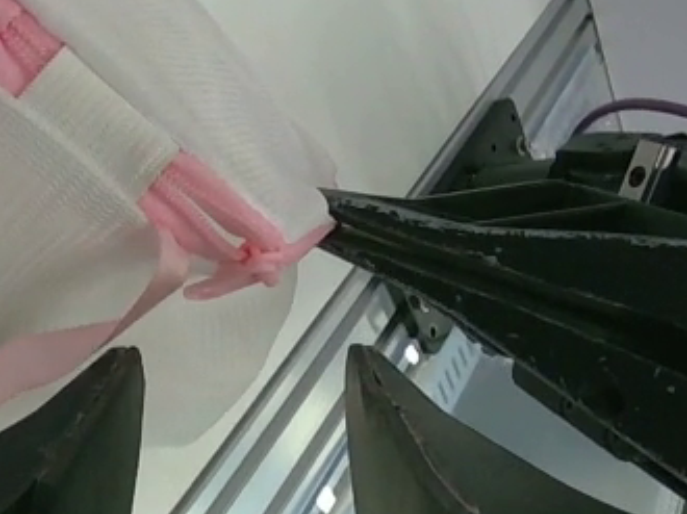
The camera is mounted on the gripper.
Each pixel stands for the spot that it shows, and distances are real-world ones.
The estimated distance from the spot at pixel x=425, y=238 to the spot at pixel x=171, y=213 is 7.0cm.
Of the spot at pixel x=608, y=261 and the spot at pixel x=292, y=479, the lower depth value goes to the spot at pixel x=608, y=261.
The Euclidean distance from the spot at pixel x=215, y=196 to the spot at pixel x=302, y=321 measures 25.9cm.
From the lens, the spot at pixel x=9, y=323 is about 15.0cm away.
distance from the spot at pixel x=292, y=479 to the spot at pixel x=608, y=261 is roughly 25.2cm
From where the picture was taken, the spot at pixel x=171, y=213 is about 14.5cm away.
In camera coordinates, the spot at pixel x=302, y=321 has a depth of 40.5cm.
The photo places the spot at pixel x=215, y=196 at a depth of 14.9cm.
